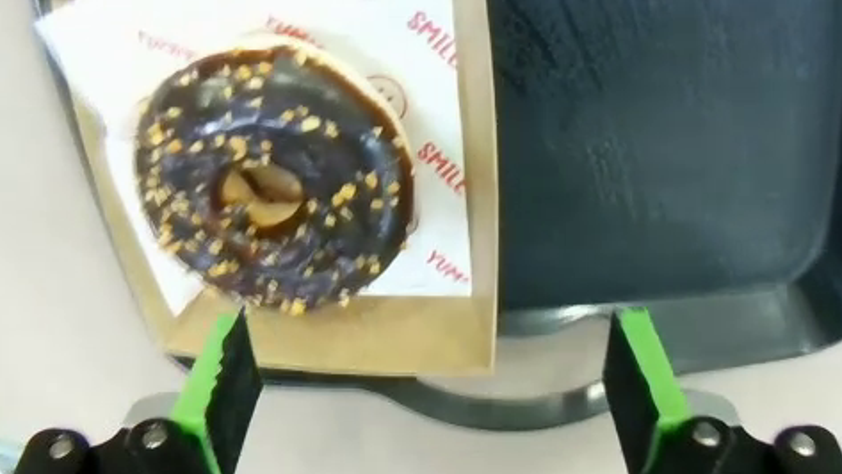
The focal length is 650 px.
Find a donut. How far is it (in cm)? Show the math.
Location: (271, 157)
Edge pixels: (163, 83), (387, 265)
Size in pixels = sqrt((387 - 163)**2 + (265 - 83)**2) = 289 px
Physical size ~ 8.9 cm
Distance from the camera = focal length * physical size / size in pixels = 650 * 8.9 / 289 = 20.0 cm
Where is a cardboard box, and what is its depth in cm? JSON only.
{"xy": [378, 335], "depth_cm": 22.0}
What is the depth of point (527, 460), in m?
0.289
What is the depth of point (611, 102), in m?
0.204
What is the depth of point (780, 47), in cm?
19.0
